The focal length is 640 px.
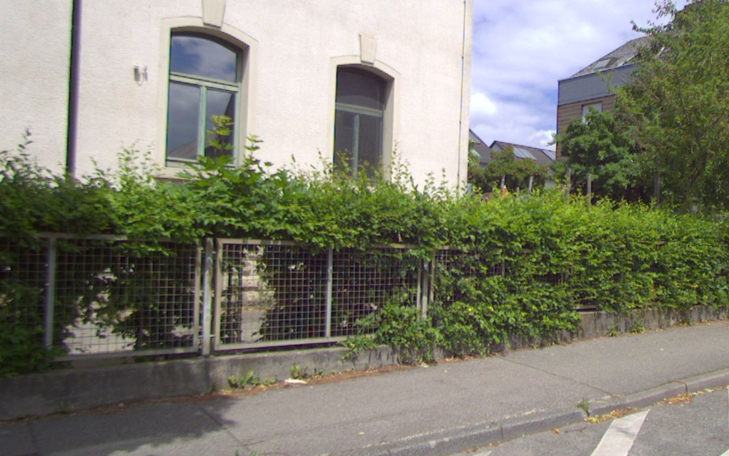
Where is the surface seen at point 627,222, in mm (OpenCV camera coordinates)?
(3777, -71, 8770)

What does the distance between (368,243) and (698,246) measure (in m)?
5.96

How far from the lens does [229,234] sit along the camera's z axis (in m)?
6.21

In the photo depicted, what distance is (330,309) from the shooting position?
697 centimetres

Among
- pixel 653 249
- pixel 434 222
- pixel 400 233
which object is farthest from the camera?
pixel 653 249

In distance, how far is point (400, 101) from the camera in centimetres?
1181

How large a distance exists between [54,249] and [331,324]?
9.00 feet

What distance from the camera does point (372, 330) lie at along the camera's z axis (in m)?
6.64

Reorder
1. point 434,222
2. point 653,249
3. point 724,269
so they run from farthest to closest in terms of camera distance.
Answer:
point 724,269 > point 653,249 > point 434,222

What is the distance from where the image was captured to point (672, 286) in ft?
29.6

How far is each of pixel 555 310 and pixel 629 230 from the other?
1767 mm

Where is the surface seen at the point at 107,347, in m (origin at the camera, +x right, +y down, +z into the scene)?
(-2.71, 1.23, 7.23)

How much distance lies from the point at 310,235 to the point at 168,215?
126cm

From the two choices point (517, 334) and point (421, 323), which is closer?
point (421, 323)

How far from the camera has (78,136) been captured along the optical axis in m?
9.19

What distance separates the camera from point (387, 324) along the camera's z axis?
658 centimetres

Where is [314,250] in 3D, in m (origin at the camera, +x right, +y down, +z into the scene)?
(-0.49, 0.23, 6.71)

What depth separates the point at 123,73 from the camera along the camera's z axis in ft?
31.1

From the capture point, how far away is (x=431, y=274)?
6.91 m

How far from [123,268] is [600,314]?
5.86 metres

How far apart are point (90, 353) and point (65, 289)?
174 centimetres

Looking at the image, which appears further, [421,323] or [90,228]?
[421,323]
